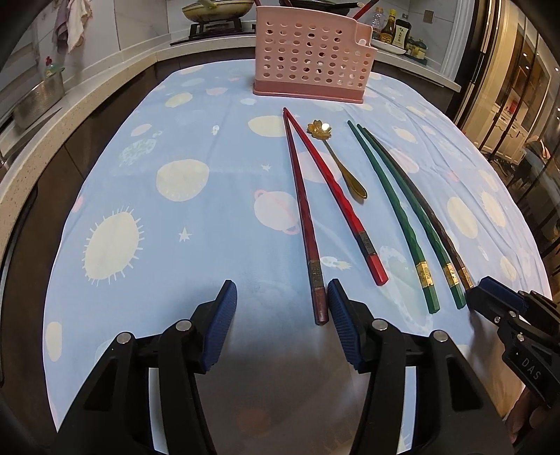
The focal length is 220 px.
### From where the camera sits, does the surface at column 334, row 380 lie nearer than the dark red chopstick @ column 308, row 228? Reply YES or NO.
YES

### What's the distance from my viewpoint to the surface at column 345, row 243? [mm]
roughly 146 millimetres

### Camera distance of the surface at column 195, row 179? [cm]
roughly 17.1 centimetres

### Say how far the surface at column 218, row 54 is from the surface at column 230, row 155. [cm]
roughly 62.9 centimetres

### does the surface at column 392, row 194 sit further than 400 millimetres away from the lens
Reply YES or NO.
NO

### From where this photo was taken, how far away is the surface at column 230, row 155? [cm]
roughly 19.0 centimetres

